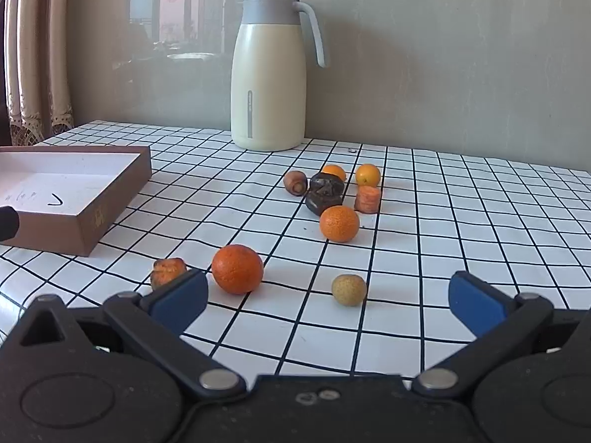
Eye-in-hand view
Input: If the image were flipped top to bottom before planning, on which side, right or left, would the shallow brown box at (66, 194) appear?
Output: Left.
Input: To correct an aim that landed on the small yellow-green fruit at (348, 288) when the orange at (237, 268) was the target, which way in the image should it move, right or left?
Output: Left.
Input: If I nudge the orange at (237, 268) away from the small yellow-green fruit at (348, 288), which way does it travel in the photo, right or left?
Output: Left.
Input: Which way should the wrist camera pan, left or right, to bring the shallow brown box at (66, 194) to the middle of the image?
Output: Left.
